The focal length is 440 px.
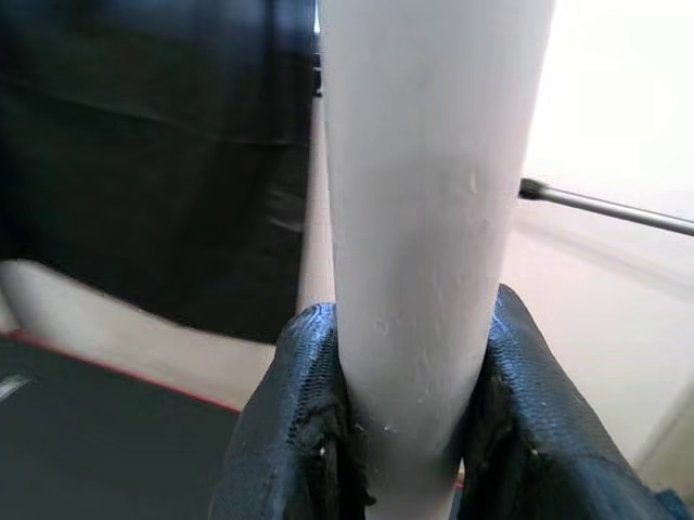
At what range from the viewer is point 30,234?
0.851 metres

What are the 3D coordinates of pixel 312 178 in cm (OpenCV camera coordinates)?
(-5.2, -11.6, 66.7)

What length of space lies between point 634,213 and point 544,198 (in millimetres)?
108

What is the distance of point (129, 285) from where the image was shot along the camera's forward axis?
0.845 metres

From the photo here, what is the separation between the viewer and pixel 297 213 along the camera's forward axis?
2.284 ft

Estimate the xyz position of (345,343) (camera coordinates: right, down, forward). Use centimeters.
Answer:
(0.0, 1.3, 6.6)

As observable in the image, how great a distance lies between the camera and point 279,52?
58.8cm

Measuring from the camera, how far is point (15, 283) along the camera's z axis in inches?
36.99

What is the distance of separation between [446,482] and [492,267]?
0.042 metres

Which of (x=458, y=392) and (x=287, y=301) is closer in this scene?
(x=458, y=392)

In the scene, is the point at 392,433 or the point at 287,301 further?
the point at 287,301

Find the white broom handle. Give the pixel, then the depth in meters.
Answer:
(429, 216), 0.056 meters

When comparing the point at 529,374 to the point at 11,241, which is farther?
the point at 11,241

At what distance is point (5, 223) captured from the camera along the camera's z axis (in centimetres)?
85.2

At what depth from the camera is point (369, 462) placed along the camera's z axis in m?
0.072

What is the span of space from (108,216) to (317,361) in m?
0.859

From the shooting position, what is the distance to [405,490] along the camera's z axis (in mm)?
74

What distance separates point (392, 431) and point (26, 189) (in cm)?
97.9
